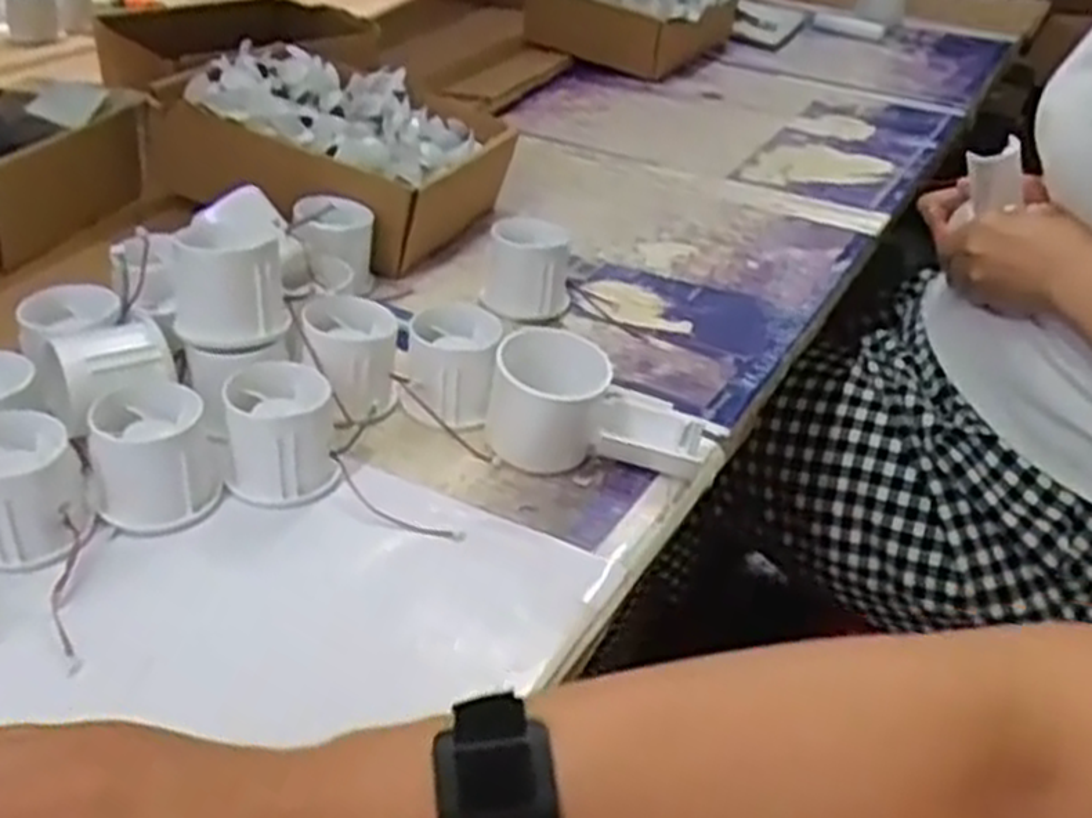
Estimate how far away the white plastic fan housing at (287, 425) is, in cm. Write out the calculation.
Edges: (280, 361), (280, 506)
Physical size ≈ 7.2 cm
Size in pixels = 506 - 361 = 145 px
Focal length ≈ 1090 px
Depth = focal length · physical size / size in pixels = 1090 · 7.2 / 145 = 54.1 cm
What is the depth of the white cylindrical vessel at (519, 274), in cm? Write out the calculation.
Edges: (524, 216), (524, 321)
Physical size ≈ 6.9 cm
Size in pixels = 321 - 216 = 105 px
Depth = focal length · physical size / size in pixels = 1090 · 6.9 / 105 = 71.6 cm
